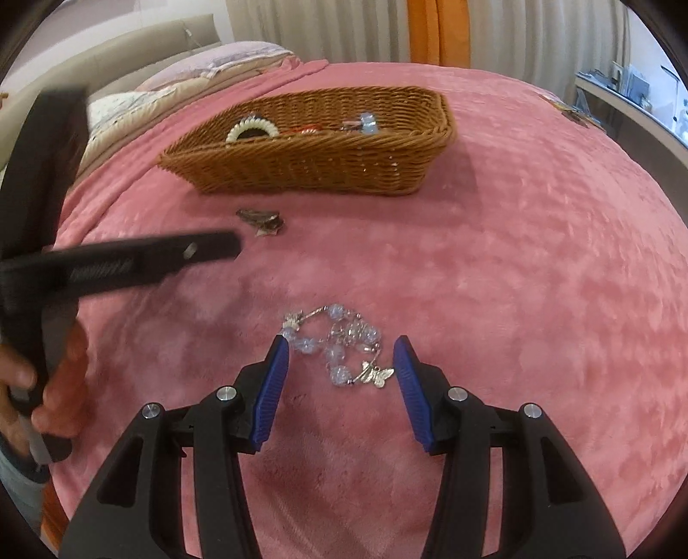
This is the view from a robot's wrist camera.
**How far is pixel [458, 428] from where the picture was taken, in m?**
The camera is 0.063 m from pixel [458, 428].

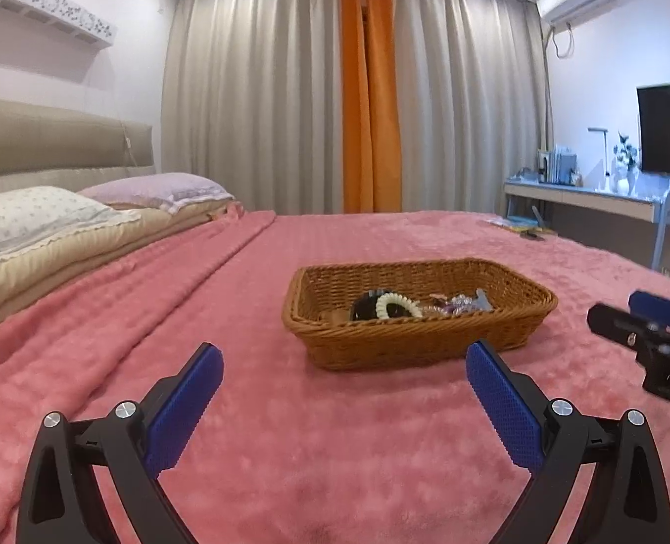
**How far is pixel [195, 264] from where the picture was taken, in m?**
The camera is 0.608 m from pixel [195, 264].

